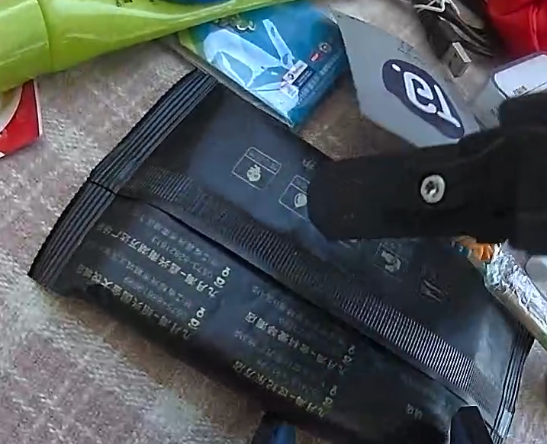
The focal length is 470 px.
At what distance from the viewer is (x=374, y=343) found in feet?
0.375

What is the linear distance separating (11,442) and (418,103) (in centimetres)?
15.7

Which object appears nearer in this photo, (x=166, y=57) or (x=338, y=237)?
(x=338, y=237)

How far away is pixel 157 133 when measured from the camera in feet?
0.418

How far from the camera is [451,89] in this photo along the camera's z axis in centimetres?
18.1

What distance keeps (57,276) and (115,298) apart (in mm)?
18

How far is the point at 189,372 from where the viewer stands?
11.7cm

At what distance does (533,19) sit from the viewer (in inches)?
7.55

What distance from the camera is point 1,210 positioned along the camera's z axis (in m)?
0.113

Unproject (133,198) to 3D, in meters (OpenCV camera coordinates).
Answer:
(-0.036, -0.007, 0.116)

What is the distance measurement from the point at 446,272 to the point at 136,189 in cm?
9.1

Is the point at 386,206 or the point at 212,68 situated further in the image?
the point at 212,68

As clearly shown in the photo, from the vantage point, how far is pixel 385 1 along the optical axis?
0.198 m

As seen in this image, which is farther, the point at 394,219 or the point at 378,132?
the point at 378,132

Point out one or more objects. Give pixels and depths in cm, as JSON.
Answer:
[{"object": "black packets", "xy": [277, 283], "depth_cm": 11.4}]

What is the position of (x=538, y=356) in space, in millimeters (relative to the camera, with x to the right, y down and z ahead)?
(108, 54, 165)

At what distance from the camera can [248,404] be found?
12.0cm

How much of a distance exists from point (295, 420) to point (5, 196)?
0.098m
